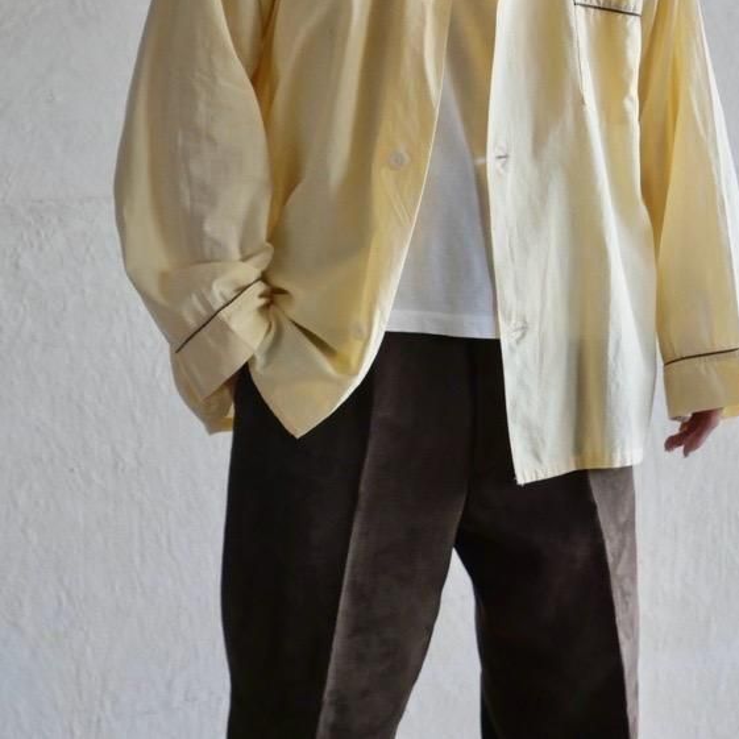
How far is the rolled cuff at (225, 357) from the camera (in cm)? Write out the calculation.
Edge pixels: (262, 281), (205, 427)
Physical size ~ 14.0 cm
Size in pixels = sqrt((262 - 205)**2 + (427 - 281)**2) = 157 px
Focal length ~ 2980 px
Depth = focal length * physical size / size in pixels = 2980 * 14.0 / 157 = 265.7 cm
